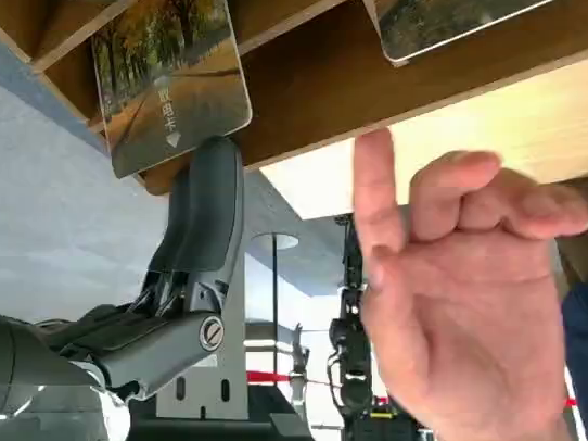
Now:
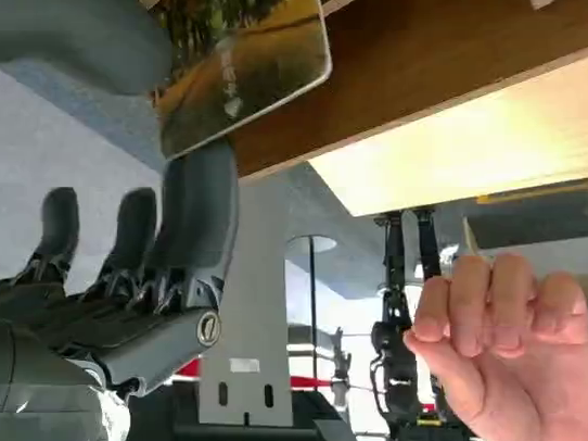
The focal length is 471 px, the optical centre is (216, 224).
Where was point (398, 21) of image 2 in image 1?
[302, 62]
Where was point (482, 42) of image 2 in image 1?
[360, 89]
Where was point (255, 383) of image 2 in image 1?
[212, 378]
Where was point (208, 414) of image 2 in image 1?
[166, 408]
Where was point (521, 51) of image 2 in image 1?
[386, 100]
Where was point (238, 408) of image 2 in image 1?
[194, 402]
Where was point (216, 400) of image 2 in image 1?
[173, 394]
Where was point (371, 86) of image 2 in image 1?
[277, 118]
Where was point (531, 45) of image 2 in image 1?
[393, 96]
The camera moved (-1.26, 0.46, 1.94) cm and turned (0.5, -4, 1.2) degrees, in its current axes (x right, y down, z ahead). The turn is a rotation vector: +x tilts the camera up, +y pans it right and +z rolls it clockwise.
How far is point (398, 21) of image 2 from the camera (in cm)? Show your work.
Match in image 1: (302, 62)
Lens distortion: small
Without the rotation = (302, 62) rotated by (-0.5, 4, -1.2) degrees = (333, 62)
Parallax in x = 333 - 398 = -65 px
Pixels from centre = 333 - 216 = 117 px
Depth = (focal length * move right - pixels from centre * move ahead) / parallax = (471 * (-1.26) - 117 * 1.94) / (-65) = (-593.46 - 226.98) / (-65) = -820.44 / (-65) = 12.6 cm
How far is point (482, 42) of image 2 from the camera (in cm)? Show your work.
Match in image 1: (360, 89)
Lens distortion: small
Without the rotation = (360, 89) rotated by (-0.5, 4, -1.2) degrees = (393, 87)
Parallax in x = 393 - 482 = -89 px
Pixels from centre = 393 - 216 = 177 px
Depth = (focal length * move right - pixels from centre * move ahead) / parallax = (471 * (-1.26) - 177 * 1.94) / (-89) = (-593.46 - 343.38) / (-89) = -936.84 / (-89) = 10.5 cm
